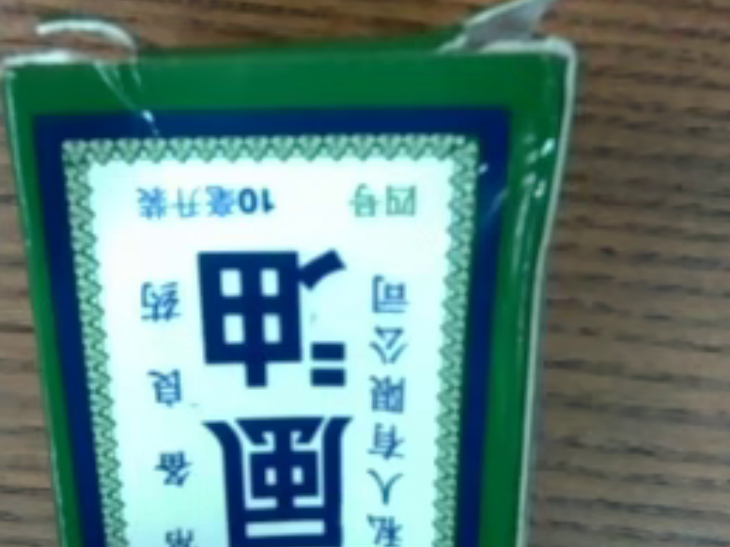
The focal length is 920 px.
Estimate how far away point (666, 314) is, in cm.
8.3
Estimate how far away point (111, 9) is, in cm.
7.5
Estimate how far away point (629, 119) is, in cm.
7.8
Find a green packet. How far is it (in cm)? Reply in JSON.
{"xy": [286, 195], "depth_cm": 5.6}
